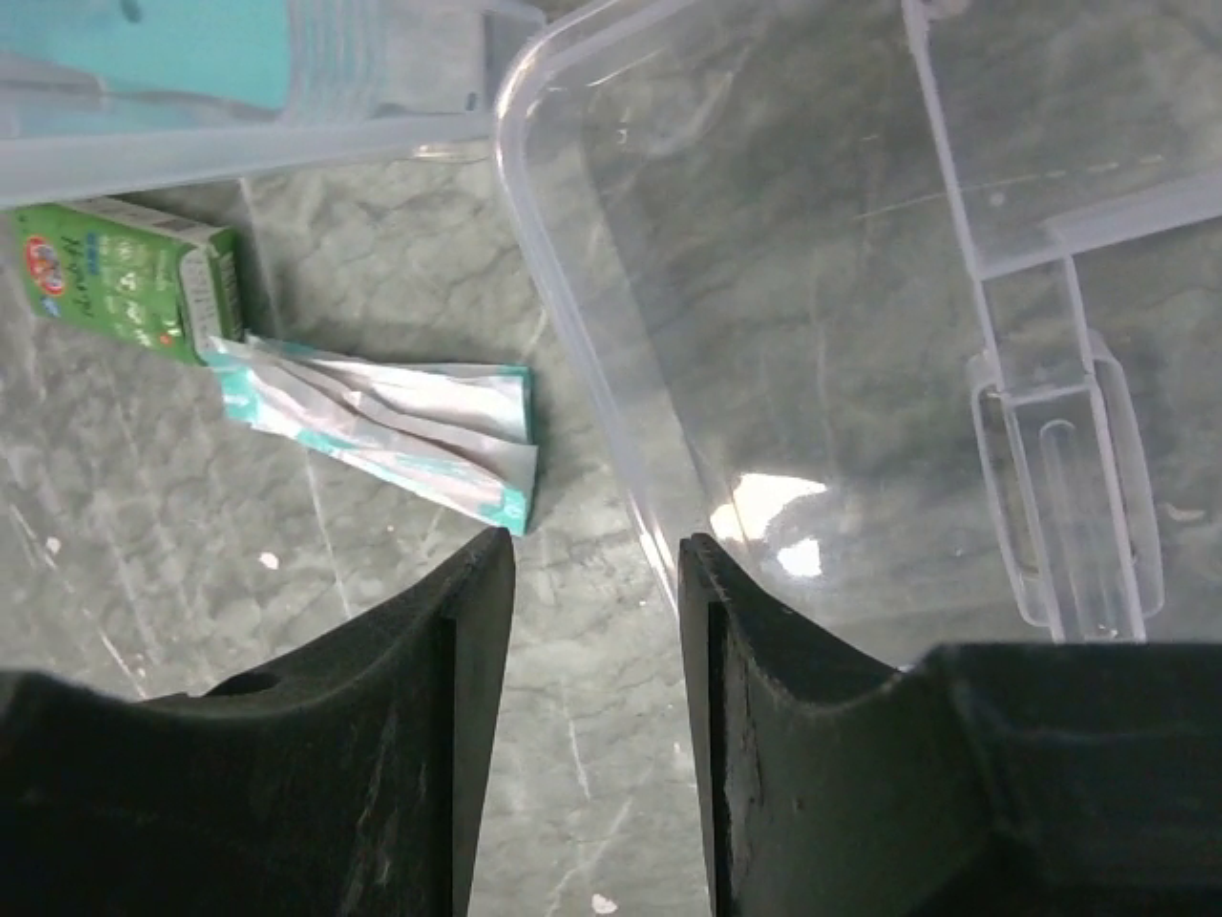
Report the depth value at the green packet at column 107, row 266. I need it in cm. ~18.3 centimetres
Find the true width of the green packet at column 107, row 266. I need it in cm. ~3.5 centimetres
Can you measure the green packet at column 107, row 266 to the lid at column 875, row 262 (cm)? ~18.0 centimetres
